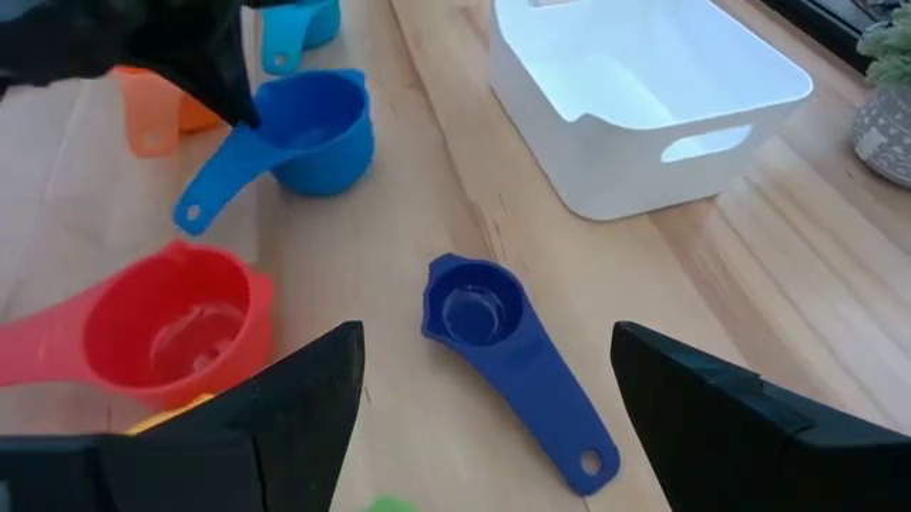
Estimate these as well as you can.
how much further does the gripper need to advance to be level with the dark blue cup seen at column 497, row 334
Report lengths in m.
~0.119 m
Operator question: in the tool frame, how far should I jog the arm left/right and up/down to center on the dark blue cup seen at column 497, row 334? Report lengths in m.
Right 0.013 m, then down 0.068 m
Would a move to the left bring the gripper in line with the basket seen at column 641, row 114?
No
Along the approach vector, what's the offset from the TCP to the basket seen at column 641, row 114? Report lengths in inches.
~11.7 in
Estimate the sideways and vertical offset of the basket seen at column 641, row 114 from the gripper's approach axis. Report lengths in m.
Right 0.143 m, then up 0.034 m
